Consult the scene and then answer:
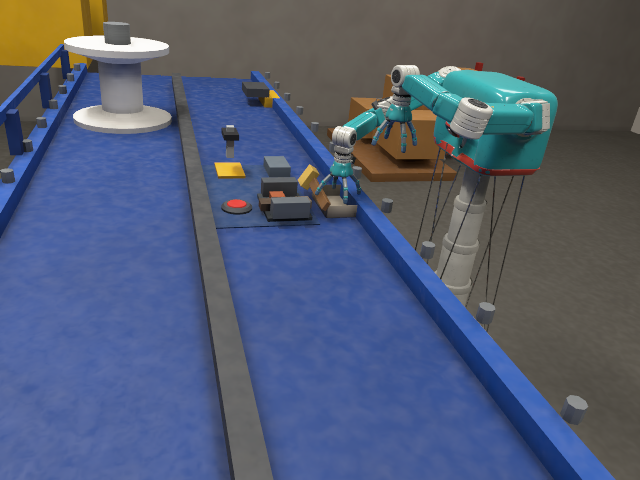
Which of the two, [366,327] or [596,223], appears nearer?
[366,327]

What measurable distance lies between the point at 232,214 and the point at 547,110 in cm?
107.4

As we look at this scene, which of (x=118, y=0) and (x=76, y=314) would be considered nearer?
(x=76, y=314)

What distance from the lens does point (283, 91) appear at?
19.345 feet

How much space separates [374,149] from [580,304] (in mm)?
2690

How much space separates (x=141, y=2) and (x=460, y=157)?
437.1 cm

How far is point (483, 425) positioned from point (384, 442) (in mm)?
220

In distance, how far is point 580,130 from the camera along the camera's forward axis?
23.694 feet

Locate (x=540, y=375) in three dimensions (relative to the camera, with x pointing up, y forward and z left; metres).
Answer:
(-0.655, 2.558, -1.066)

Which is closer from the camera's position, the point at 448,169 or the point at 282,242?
the point at 282,242

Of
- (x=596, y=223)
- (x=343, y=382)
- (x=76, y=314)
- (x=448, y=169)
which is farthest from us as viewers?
(x=448, y=169)

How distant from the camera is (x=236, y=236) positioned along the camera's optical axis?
1719 millimetres

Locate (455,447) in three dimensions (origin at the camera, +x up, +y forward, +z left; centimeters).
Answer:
(-40.2, 102.5, -26.2)

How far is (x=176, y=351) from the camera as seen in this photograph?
3.928 feet

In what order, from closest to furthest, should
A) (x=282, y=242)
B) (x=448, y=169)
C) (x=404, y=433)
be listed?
1. (x=404, y=433)
2. (x=282, y=242)
3. (x=448, y=169)

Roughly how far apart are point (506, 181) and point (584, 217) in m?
0.849

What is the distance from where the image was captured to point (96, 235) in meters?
1.639

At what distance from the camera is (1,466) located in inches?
35.35

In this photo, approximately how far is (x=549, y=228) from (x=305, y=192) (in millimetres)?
2762

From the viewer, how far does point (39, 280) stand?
1395 mm

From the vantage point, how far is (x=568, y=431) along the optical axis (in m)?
1.008

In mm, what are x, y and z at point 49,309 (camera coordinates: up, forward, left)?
(-169, 1290, 659)

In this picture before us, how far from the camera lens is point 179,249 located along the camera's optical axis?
1.609 metres
